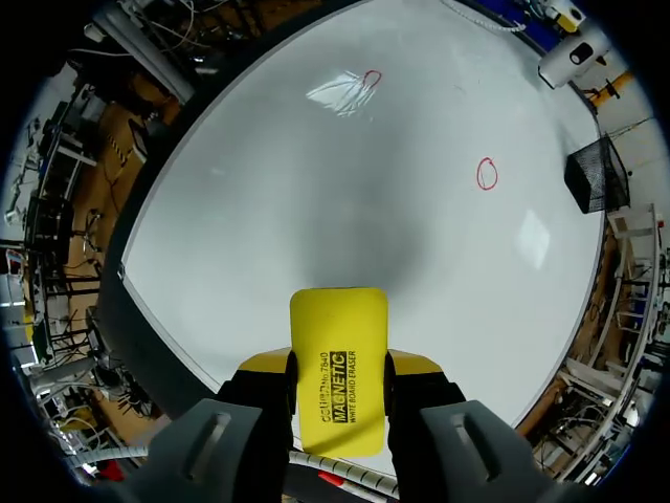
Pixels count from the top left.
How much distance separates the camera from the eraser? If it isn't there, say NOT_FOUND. 3.6 inches
